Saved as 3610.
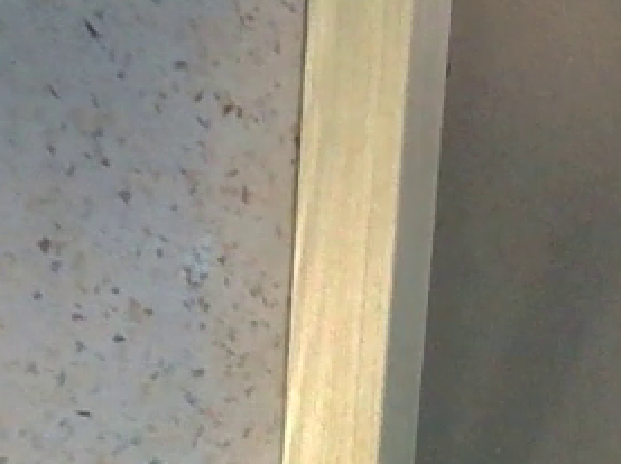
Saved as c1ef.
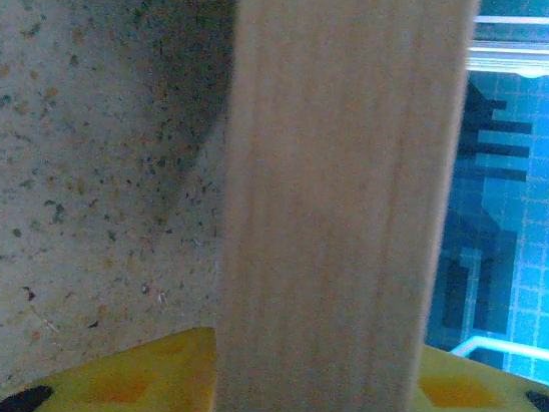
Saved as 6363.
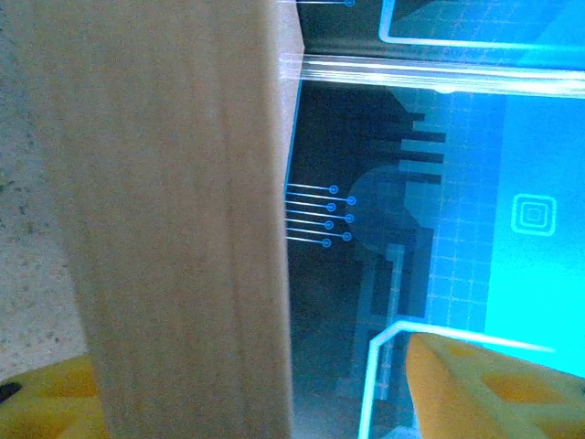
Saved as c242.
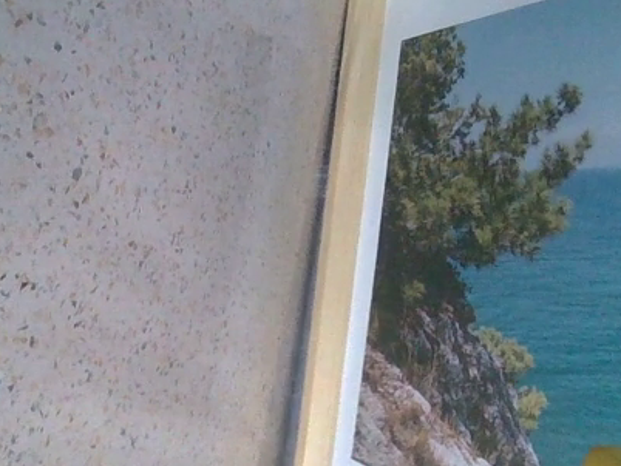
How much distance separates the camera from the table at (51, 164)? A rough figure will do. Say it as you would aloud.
One hundred seventy-five millimetres.
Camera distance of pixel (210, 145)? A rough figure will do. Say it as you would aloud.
Two hundred seventy-six millimetres.
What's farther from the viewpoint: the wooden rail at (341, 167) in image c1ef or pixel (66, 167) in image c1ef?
Pixel (66, 167) in image c1ef.
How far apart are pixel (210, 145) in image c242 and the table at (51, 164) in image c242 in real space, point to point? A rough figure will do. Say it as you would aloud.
One hundred seven millimetres.
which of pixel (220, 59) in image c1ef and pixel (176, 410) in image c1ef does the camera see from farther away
Pixel (220, 59) in image c1ef.
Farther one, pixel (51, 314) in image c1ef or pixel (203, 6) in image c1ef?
Pixel (203, 6) in image c1ef.
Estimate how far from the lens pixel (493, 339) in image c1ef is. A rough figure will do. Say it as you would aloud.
Six hundred forty-two millimetres.
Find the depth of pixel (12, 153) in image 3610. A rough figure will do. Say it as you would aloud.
One hundred thirty-three millimetres.
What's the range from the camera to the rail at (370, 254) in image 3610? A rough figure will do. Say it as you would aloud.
One hundred eighty-four millimetres.
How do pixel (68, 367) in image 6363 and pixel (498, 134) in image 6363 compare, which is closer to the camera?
Pixel (68, 367) in image 6363.
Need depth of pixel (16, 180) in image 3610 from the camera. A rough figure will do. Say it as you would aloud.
One hundred thirty-five millimetres.
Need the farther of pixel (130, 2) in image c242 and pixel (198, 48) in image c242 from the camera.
Pixel (198, 48) in image c242.
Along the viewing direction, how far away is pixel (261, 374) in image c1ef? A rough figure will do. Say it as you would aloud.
Fifty-two millimetres.
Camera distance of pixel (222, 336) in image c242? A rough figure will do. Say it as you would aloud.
Three hundred eighteen millimetres.
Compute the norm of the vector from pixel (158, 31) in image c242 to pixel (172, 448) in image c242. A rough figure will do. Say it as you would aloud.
One hundred eighty-six millimetres.
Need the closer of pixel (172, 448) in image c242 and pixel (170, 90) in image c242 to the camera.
Pixel (170, 90) in image c242.
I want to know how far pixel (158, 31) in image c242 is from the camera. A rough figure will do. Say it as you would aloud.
Two hundred twenty-one millimetres.
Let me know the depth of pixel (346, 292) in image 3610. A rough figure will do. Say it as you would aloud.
One hundred ninety millimetres.
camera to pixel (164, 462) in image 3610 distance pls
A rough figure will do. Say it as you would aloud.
One hundred seventy-four millimetres.
